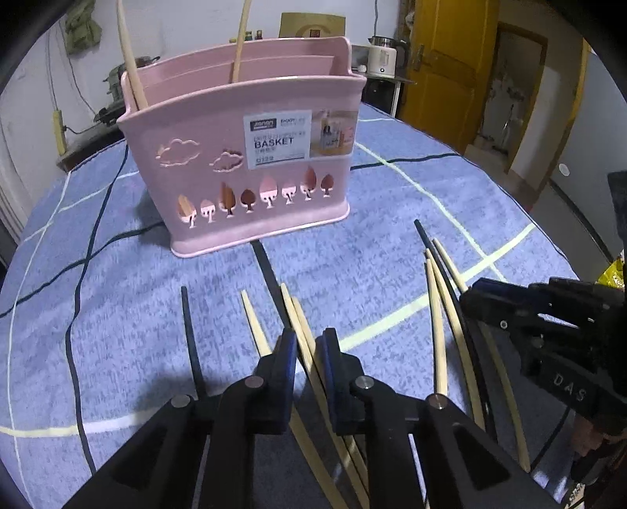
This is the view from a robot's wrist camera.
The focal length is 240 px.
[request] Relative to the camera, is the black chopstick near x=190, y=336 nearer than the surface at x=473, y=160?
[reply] yes
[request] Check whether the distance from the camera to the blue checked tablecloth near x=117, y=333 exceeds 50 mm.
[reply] yes
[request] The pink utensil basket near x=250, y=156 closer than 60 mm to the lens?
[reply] no
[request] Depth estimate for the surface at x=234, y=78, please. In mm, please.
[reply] 110
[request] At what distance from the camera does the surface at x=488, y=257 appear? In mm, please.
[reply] 168
